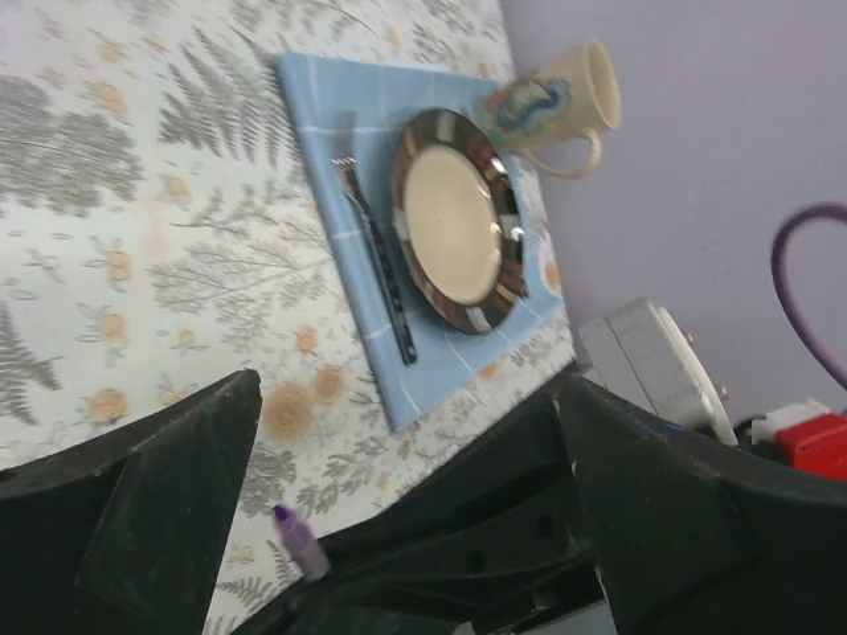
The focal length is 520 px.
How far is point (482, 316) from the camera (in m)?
0.523
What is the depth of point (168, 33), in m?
0.323
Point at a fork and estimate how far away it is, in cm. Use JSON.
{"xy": [342, 152], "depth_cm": 41.9}
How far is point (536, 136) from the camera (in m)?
0.568
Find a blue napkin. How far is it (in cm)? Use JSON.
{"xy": [387, 95], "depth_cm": 47.0}
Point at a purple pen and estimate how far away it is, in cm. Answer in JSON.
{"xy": [301, 545], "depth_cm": 18.0}
